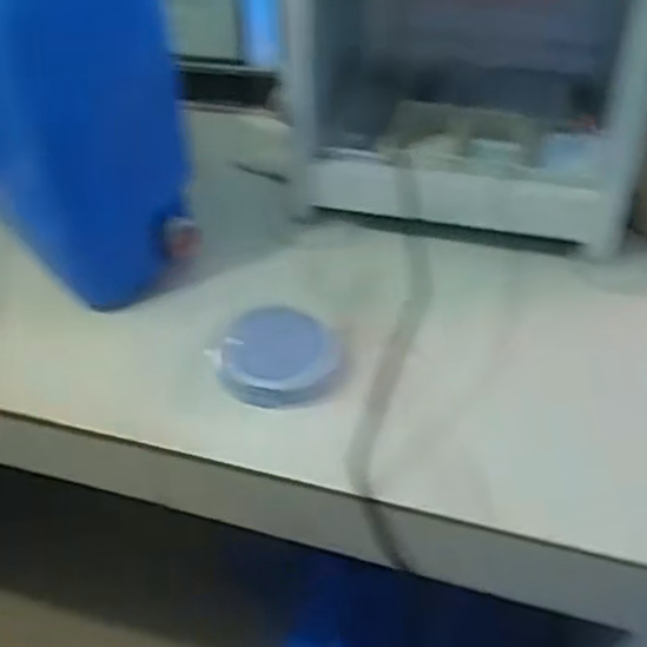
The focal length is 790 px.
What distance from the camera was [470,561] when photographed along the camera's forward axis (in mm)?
721

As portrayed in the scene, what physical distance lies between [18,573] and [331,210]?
957mm

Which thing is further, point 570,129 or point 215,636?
point 215,636

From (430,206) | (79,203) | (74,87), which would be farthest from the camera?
(430,206)

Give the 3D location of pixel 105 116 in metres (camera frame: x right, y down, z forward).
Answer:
(-0.199, -0.190, 0.702)

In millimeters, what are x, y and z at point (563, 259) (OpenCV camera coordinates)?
(258, -70, 881)

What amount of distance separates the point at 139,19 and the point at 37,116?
0.125 meters

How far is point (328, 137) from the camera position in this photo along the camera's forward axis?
88.0 centimetres

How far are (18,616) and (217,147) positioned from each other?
0.946 m

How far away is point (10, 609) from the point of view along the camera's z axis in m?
1.436

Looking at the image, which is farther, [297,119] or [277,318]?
[297,119]

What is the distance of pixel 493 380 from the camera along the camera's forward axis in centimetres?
82.2

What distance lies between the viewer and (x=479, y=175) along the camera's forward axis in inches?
35.56

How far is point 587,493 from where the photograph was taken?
776 millimetres

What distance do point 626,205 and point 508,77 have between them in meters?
0.266

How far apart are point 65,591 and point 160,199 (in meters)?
0.948

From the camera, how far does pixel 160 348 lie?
83.6 centimetres

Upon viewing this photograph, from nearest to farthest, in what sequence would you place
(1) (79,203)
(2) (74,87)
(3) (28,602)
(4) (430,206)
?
(2) (74,87)
(1) (79,203)
(4) (430,206)
(3) (28,602)

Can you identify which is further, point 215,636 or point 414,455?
point 215,636

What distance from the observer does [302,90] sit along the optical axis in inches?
33.49

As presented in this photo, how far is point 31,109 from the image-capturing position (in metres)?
0.673

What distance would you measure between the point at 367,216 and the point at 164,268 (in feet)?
0.833

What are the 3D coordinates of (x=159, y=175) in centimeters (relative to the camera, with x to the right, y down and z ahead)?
(-16.6, -15.1, 78.8)
